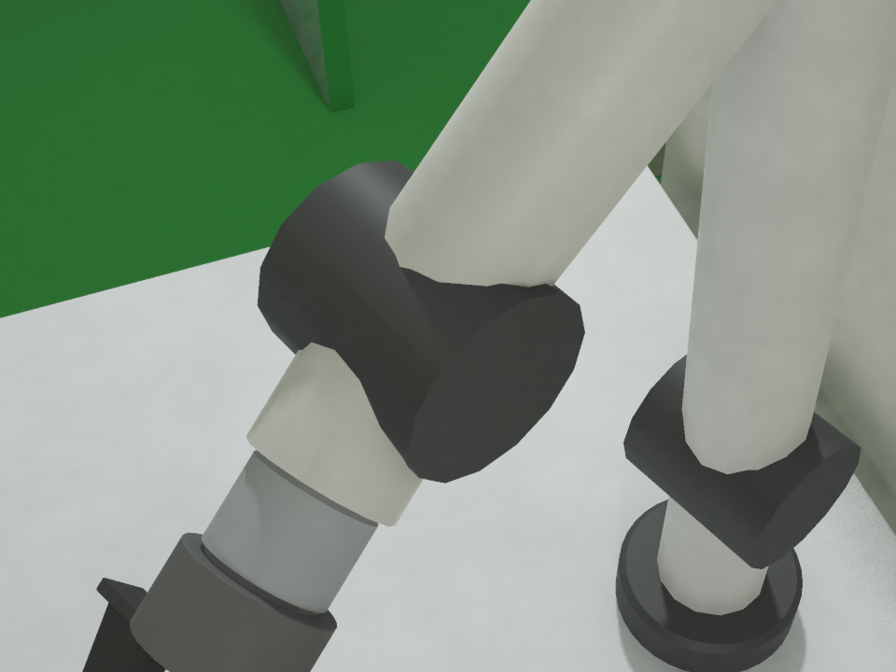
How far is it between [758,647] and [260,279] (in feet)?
1.370

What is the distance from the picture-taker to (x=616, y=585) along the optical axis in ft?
2.625

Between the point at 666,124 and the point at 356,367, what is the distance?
13.2cm

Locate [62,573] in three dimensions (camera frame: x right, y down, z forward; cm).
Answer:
(-24.5, 15.1, 82.7)

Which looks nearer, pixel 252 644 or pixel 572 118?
pixel 572 118

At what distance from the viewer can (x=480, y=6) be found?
8.580 ft

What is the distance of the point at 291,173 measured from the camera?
2312 mm

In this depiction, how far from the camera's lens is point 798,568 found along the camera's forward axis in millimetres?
779

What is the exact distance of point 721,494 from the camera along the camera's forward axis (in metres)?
0.651

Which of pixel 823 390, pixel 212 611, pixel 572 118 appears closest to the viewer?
pixel 572 118

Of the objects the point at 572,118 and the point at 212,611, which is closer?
the point at 572,118

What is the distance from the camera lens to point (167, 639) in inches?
17.71

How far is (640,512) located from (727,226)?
0.366 m

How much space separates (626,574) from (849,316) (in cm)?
24.7

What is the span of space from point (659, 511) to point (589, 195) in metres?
0.421

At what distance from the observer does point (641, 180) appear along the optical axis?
1.046 m

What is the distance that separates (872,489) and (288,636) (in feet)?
1.907

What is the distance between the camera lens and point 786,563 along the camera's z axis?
2.558ft

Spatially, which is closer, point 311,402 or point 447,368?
point 447,368

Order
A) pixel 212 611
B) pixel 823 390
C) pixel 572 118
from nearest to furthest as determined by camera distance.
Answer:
pixel 572 118 < pixel 212 611 < pixel 823 390

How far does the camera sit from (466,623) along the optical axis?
79.8cm

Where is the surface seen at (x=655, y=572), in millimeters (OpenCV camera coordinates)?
(124, 141, 778)

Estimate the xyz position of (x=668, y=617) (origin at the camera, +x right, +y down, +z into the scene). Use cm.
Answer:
(12.8, 16.4, 75.9)
